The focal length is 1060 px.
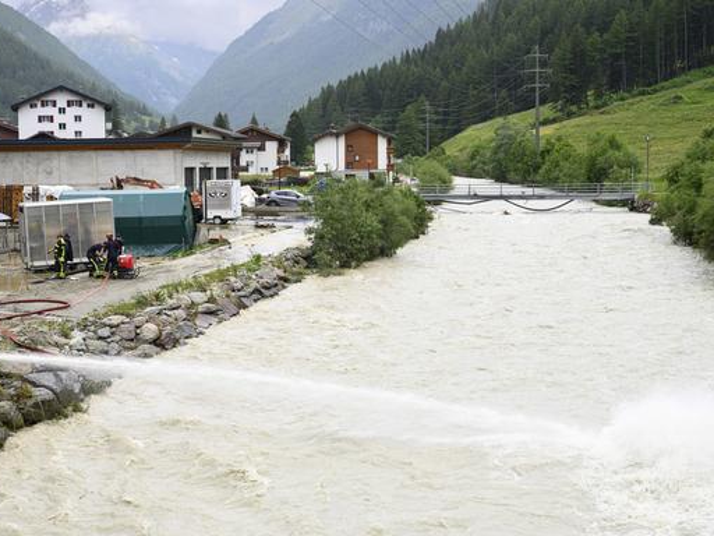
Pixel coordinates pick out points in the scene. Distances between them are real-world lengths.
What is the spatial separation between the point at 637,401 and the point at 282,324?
1199 centimetres

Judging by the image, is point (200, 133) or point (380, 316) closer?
point (380, 316)

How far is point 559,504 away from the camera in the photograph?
48.3ft

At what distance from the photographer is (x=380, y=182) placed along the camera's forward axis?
60542 millimetres

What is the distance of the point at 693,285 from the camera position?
38157 millimetres

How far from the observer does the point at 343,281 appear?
133 feet

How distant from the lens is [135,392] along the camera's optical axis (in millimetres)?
20628

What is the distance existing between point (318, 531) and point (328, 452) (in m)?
3.28

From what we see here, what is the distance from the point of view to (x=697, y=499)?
589 inches

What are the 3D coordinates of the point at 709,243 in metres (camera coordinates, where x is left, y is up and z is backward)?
(-13.39, 0.93, -41.23)

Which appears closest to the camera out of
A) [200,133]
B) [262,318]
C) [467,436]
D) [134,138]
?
[467,436]

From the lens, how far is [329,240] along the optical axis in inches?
1735

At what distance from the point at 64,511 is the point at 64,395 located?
489cm

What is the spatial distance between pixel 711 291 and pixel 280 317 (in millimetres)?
15214

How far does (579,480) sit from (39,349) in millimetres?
11294

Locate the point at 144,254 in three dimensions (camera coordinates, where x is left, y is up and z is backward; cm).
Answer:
(834, 52, -4100)

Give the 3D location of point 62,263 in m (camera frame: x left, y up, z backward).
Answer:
(9.38, 0.15, -33.10)

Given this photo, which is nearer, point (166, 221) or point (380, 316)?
point (380, 316)

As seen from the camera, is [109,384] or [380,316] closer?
[109,384]

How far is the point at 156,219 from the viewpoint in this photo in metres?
41.0

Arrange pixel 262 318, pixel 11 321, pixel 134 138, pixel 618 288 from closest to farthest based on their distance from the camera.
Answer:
pixel 11 321 < pixel 262 318 < pixel 618 288 < pixel 134 138

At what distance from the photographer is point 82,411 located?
19.0 m

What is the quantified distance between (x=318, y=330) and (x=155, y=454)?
41.0 feet
